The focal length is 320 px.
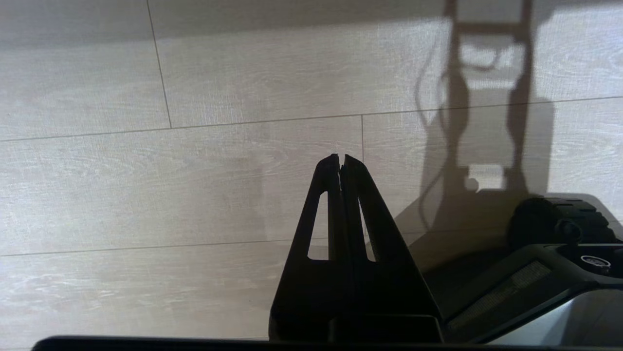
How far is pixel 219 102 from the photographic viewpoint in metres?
0.464

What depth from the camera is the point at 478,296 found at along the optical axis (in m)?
0.333

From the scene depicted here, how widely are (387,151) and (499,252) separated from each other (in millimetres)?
257

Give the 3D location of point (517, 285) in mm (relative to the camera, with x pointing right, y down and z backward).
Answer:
(200, 106, -308)

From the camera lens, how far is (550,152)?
47.5 centimetres

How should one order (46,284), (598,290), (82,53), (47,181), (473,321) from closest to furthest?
(598,290) < (473,321) < (82,53) < (47,181) < (46,284)

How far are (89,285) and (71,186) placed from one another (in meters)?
0.183

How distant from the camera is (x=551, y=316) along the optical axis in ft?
0.890

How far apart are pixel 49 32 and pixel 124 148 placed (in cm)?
18.2

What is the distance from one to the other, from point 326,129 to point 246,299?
329mm

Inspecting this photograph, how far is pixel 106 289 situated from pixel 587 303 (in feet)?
2.211

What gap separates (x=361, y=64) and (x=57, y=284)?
2.099 feet

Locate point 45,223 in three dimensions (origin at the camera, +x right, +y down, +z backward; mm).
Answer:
(-450, 79, -526)

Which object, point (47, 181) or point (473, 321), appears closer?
point (473, 321)

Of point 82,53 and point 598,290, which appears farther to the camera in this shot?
point 82,53

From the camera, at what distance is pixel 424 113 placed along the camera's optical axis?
1.518 feet

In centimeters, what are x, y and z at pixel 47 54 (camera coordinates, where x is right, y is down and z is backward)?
(-38.2, -17.4, -45.1)

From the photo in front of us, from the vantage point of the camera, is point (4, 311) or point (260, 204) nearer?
point (260, 204)

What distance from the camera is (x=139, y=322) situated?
0.576 metres

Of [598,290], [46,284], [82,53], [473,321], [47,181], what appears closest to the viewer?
[598,290]

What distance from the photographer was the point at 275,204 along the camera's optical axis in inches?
19.95

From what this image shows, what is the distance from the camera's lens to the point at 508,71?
44.4 cm

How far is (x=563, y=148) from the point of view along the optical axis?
1.551ft
